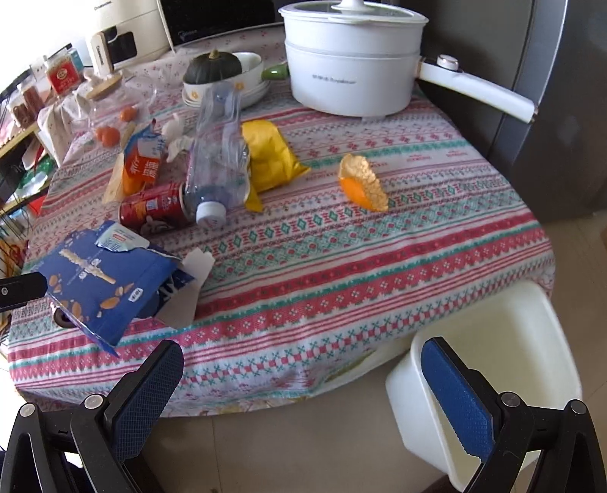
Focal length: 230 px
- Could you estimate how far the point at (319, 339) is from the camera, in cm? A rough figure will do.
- Measured from the camera, the point at (319, 339) is 22 cm away.
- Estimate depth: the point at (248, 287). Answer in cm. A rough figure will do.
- Measured from the camera, the point at (248, 287) is 25 cm away.
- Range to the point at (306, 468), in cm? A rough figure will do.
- Seen from the camera, the point at (306, 468) lies at a depth of 37 cm.
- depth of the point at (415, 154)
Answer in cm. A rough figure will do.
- The camera sees the point at (415, 154) at a depth of 34 cm.
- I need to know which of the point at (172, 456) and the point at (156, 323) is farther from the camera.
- Measured from the camera, the farther of the point at (172, 456) and the point at (156, 323) is the point at (172, 456).
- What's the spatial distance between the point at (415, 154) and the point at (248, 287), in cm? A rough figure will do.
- The direct distance between the point at (415, 154) and the point at (248, 287) works out to 29 cm.
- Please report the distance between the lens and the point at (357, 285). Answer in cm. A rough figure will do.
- The point at (357, 285) sits 24 cm from the camera.
